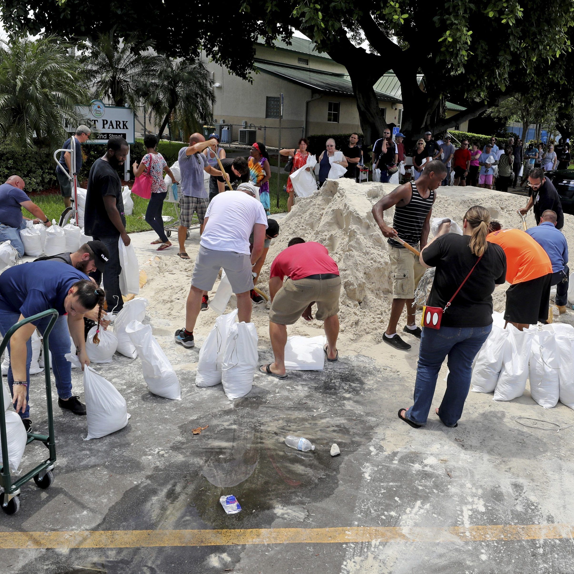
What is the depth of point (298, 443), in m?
3.998
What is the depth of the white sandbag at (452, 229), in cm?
616.4
